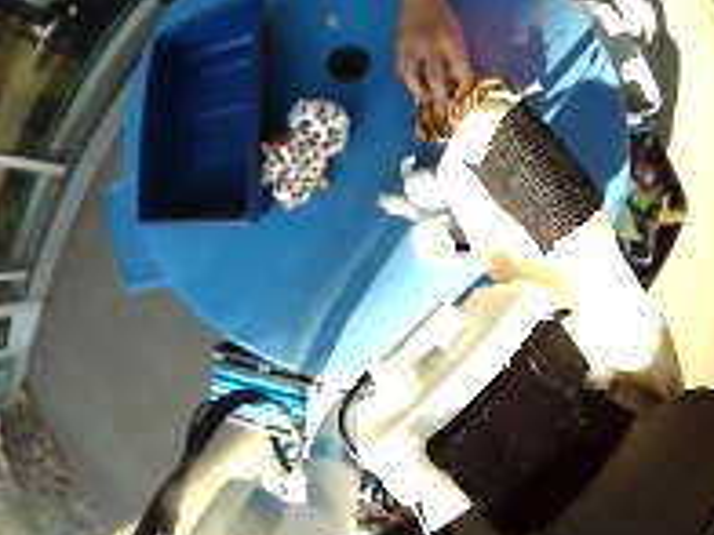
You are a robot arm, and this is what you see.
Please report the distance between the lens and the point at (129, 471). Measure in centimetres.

152.8 cm

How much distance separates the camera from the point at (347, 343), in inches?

17.9 in

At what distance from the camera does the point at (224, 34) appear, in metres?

0.373 m

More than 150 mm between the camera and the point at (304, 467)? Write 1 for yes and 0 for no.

1

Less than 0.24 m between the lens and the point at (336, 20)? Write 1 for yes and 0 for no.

0

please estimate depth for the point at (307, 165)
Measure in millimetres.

364 mm

